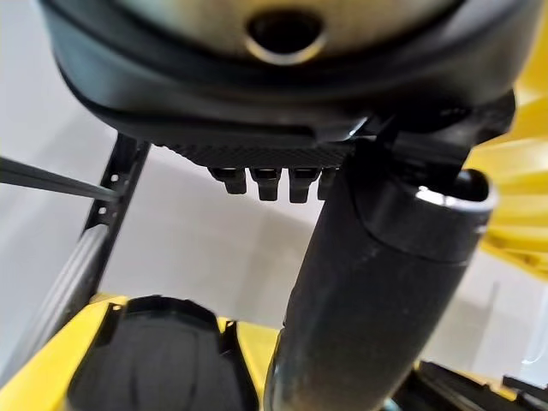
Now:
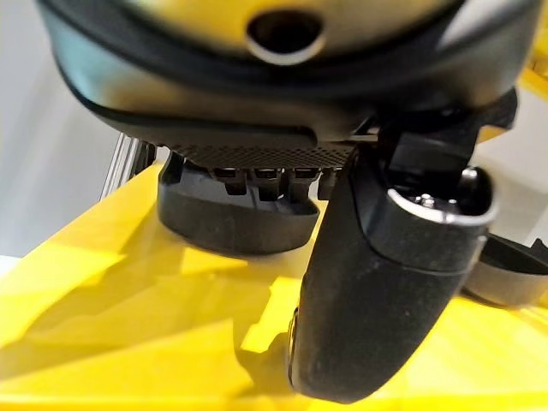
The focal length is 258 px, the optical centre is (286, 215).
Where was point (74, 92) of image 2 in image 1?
on the gripper
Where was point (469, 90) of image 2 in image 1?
on the gripper
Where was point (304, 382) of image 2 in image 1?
on the gripper
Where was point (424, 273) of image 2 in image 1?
on the gripper
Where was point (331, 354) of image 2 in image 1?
on the gripper
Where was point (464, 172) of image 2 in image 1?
on the gripper
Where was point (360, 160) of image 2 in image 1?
on the gripper
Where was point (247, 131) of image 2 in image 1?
on the gripper
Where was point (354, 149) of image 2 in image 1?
on the gripper
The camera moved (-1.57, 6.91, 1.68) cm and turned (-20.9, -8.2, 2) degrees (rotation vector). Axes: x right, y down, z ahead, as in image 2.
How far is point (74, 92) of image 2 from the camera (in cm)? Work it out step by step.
In image 1: it moves with the camera, so can't triangulate
Estimated depth ~ 6.0 cm
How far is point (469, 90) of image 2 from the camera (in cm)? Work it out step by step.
In image 1: it moves with the camera, so can't triangulate
Estimated depth ~ 5.3 cm
